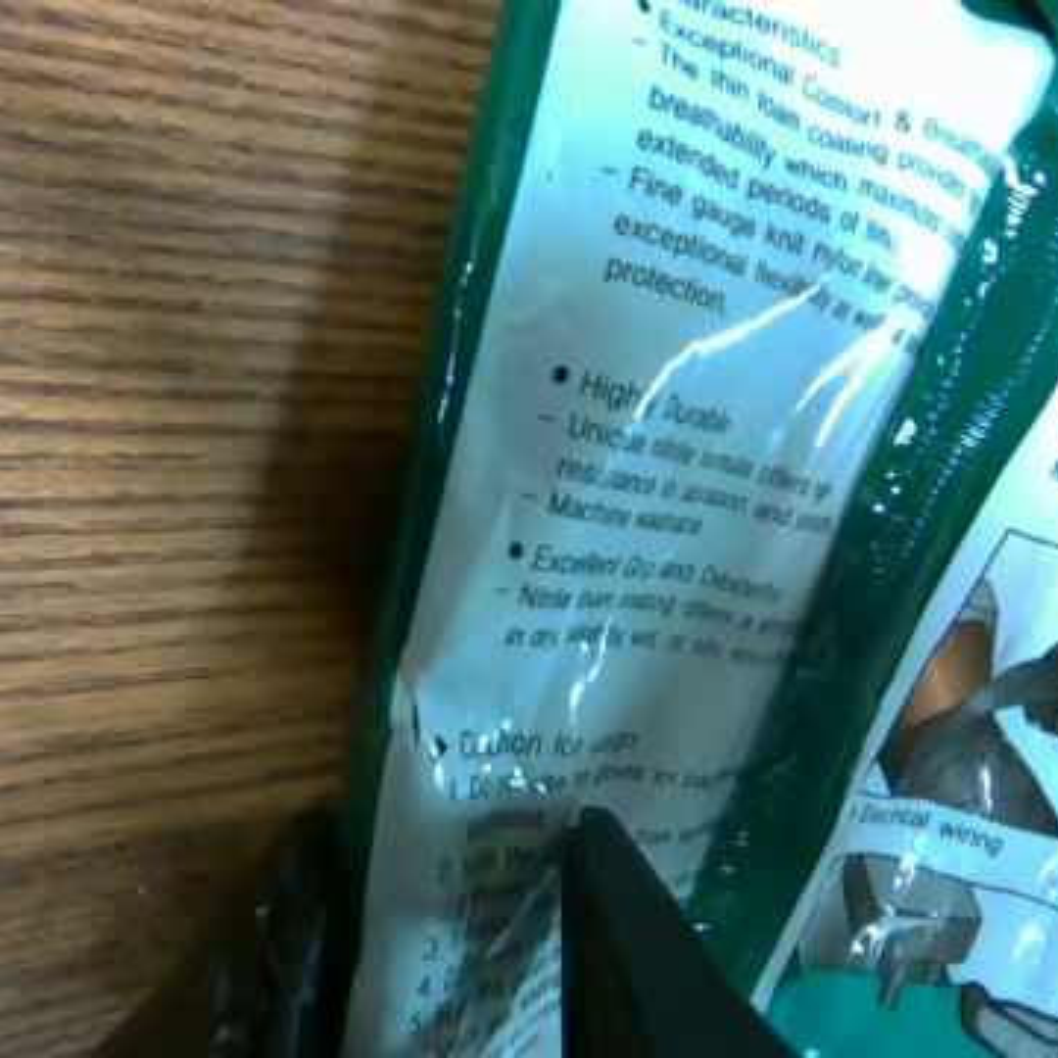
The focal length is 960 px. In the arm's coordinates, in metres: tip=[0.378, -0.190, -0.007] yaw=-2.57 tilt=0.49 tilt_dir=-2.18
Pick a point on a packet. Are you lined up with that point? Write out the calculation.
Packet: pixel (727, 180)
Spot straight below the gripper: (435, 869)
Offset right in the image ≈ 0.027 m
Offset up in the image ≈ 0.067 m
Image right, in the arm's axes = (cos(yaw), sin(yaw)) = (cos(-2.57), sin(-2.57)) = (-0.841, -0.541)
Image up, in the arm's axes = (-sin(yaw), cos(yaw)) = (0.541, -0.841)
Move = offset right · image right + offset up · image up = 0.027 · (-0.841, -0.541) + 0.067 · (0.541, -0.841) = (0.014, -0.071) m
Goal = tip + move = (0.378, -0.190) + (0.014, -0.071) = (0.392, -0.261) m
Distance to move = √(0.014² + (-0.071)²) = 0.072 m
Lined up (within 0.02 m)? 0.072 ≥ 0.02, so no
